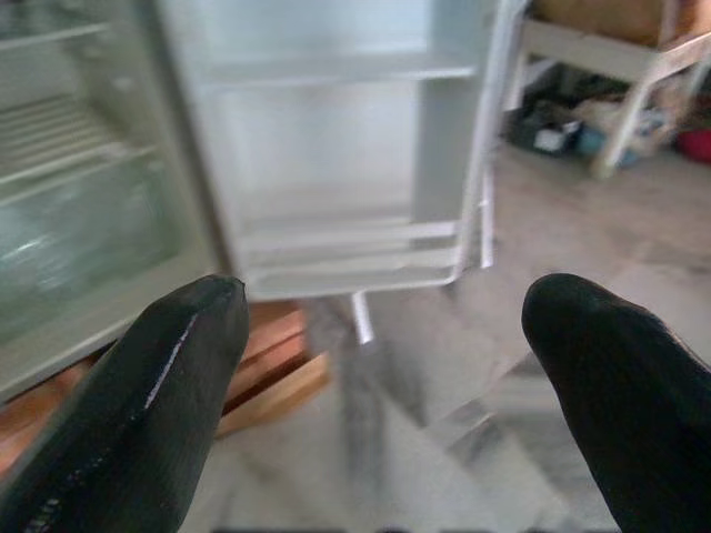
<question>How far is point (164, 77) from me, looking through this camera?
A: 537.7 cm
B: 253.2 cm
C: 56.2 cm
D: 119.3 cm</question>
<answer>C</answer>
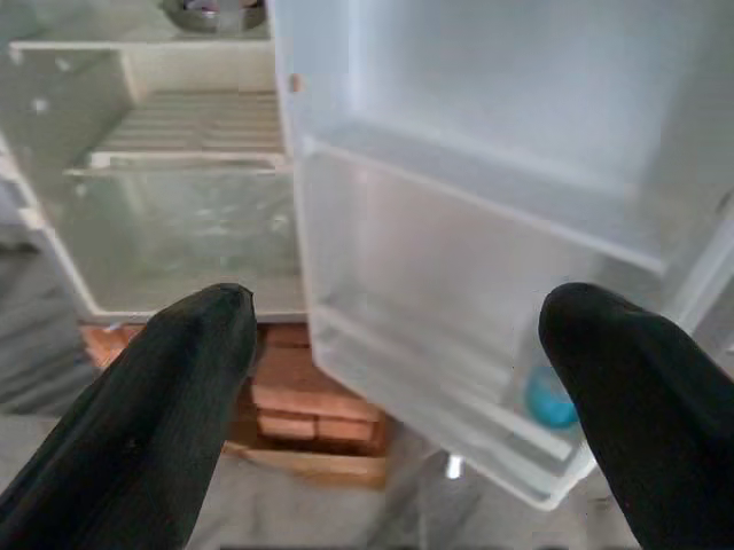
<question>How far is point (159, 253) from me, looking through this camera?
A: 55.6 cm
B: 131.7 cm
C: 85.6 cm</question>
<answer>C</answer>
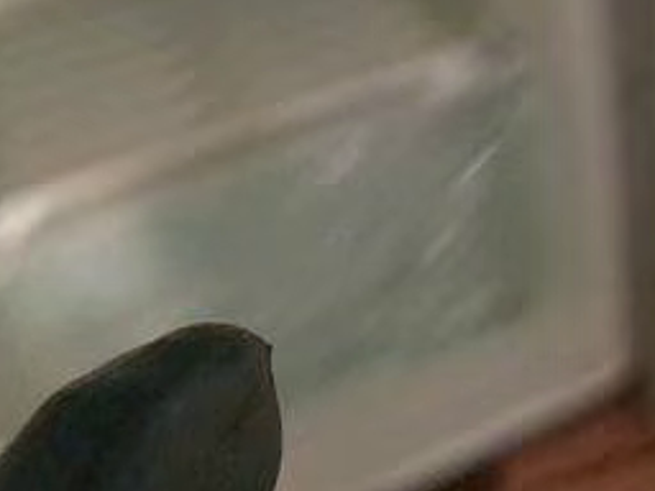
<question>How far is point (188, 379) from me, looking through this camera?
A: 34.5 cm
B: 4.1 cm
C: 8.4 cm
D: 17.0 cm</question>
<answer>C</answer>
